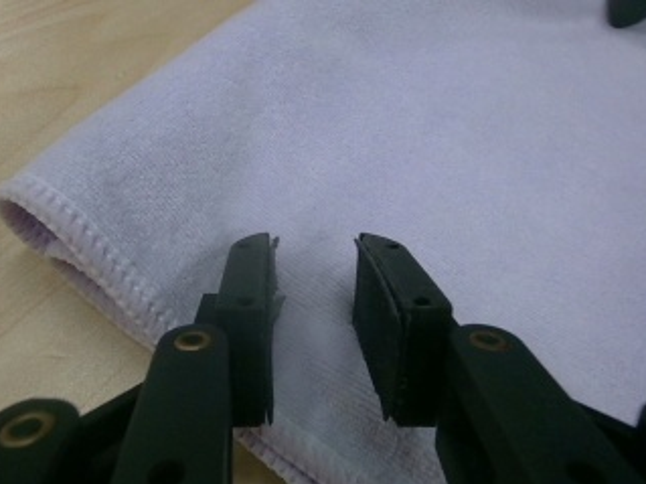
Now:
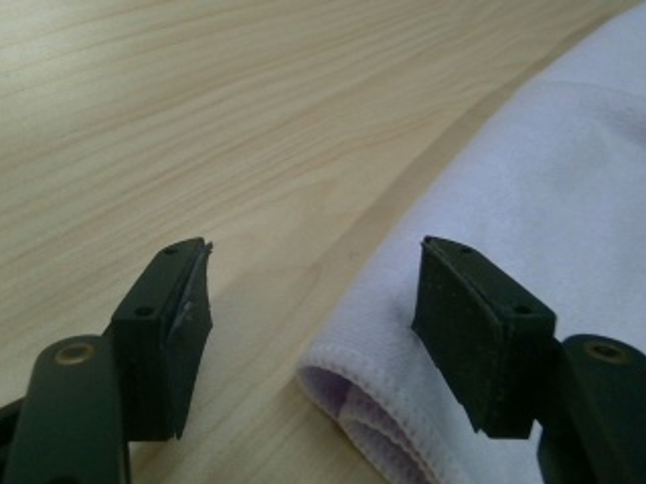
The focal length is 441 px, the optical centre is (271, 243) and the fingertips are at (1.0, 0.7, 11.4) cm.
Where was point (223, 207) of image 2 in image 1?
out of view
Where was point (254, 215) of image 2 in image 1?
[7, 45]
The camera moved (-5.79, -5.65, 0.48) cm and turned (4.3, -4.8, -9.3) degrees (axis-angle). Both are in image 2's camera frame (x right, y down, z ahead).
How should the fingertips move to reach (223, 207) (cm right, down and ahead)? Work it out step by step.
Match in image 1: out of view, so can't triangulate
Depth ≈ 14.8 cm
Right of the camera = (x - centre x) × depth / focal length = (223 - 271) × 14.8 / 441 = -1.6 cm
Down from the camera = (y - centre y) × depth / focal length = (207 - 243) × 14.8 / 441 = -1.2 cm
From the fingertips = (right, down, depth) - fingertips = (-1.6, -1.2, 14.8) - (1.0, 0.7, 11.4) = (-2.6, -1.9, 3.4) cm
Would closing now pinch that exact spot? no
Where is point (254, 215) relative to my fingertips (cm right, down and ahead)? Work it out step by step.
Match in image 1: (7, 45)
Lens distortion: small
Without the rotation = (7, 45) rotated by (-4.3, 4.8, 9.3) degrees = (92, 57)
Disparity in x = 92 - 254 = -162 px
Pixels from centre = 92 - 271 = -179 px
Depth = (focal length × move right - pixels from centre × move ahead) / disparity = (441 × (-5.79) - (-179) × 0.48) / (-162) = (-2553.39 - (-85.92)) / (-162) = -2467.47 / (-162) = 15.2 cm
Right of the camera = (x - centre x) × depth / focal length = (254 - 271) × 15.2 / 441 = -0.6 cm
Down from the camera = (y - centre y) × depth / focal length = (215 - 243) × 15.2 / 441 = -1.0 cm
From the fingertips = (right, down, depth) - fingertips = (-0.6, -1.0, 15.2) - (1.0, 0.7, 11.4) = (-1.6, -1.7, 3.8) cm
Would closing now pinch that exact spot? no
